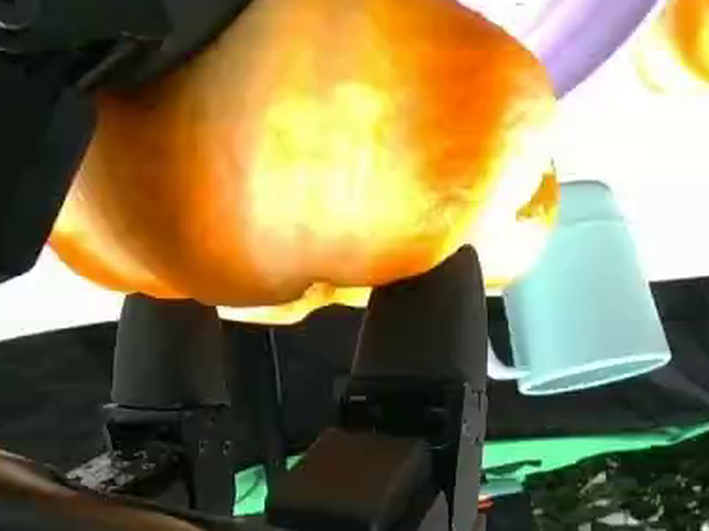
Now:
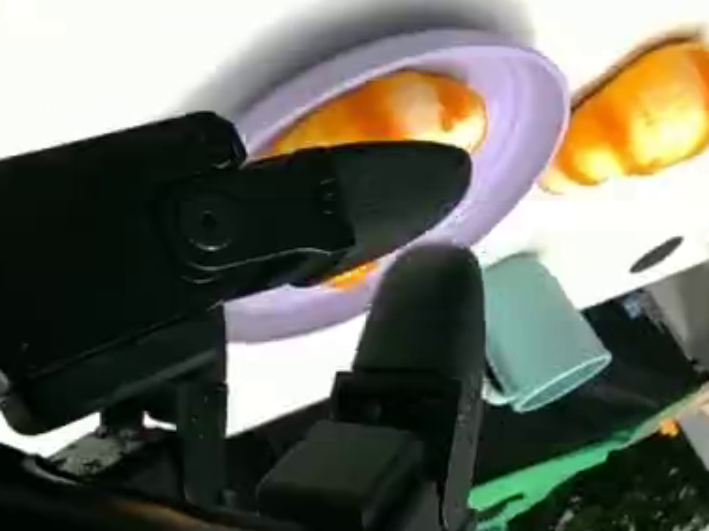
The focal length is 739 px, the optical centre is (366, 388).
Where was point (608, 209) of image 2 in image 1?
out of view
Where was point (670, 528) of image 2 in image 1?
[700, 521]
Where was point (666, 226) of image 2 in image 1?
out of view
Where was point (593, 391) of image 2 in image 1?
[647, 377]
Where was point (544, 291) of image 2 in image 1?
[609, 248]
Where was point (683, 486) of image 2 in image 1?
out of view
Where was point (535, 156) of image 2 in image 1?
[626, 4]
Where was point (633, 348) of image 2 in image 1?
out of view
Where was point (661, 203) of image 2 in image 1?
out of view
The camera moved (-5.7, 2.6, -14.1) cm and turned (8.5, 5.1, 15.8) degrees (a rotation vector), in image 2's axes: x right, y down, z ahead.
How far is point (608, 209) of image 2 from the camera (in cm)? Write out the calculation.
Match in image 1: out of view, so can't triangulate
Depth ≈ 53.1 cm
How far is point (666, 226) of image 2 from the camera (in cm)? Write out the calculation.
Match in image 1: out of view, so can't triangulate
Depth ≈ 63.6 cm
